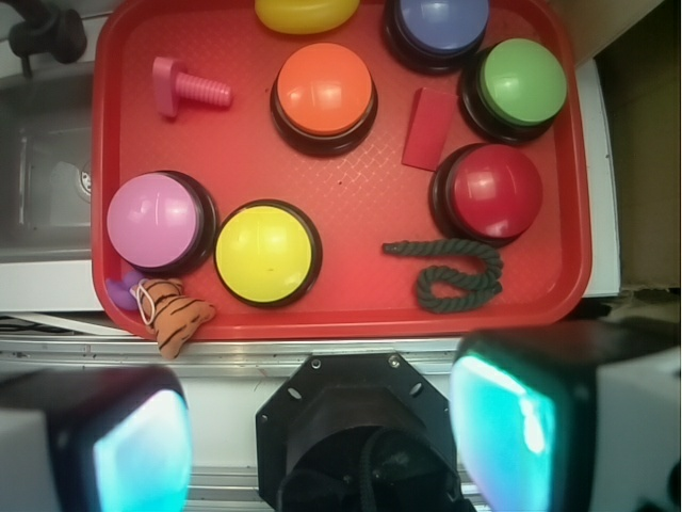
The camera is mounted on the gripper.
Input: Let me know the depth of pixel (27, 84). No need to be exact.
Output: Around 12 inches.
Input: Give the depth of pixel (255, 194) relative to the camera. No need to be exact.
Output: Approximately 11 inches.
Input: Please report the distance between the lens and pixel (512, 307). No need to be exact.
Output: It's roughly 12 inches from the lens.
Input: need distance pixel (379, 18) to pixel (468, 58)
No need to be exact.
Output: approx 3 inches
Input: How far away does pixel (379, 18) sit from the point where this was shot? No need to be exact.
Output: The depth is 12 inches.
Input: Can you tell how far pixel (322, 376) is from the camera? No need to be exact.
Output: It's about 10 inches away.
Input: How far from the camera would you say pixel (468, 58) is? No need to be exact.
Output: Maybe 11 inches.
